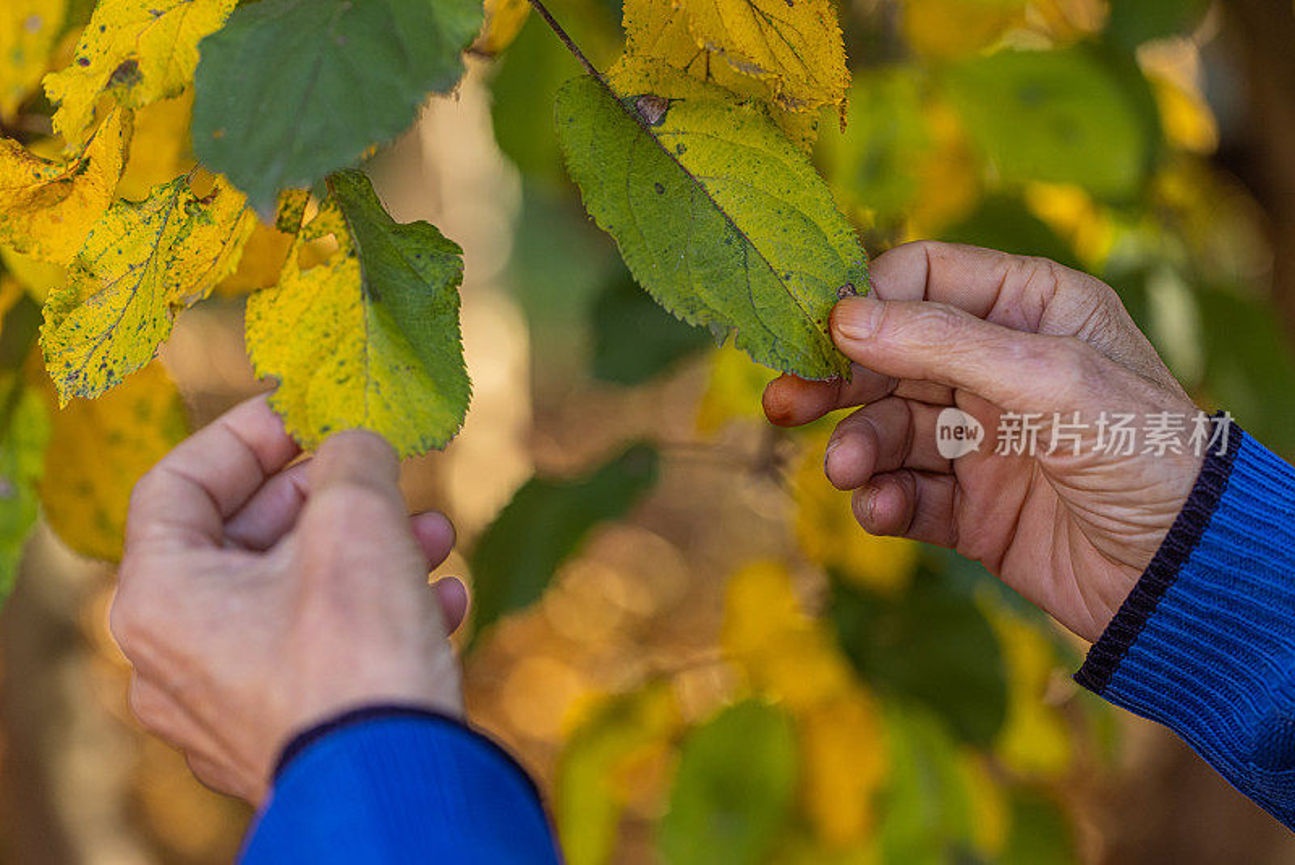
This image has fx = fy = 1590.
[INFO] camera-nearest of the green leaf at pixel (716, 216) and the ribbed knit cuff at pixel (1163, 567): green leaf
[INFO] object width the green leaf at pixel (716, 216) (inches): 1.9
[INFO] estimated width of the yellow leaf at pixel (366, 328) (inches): 1.9
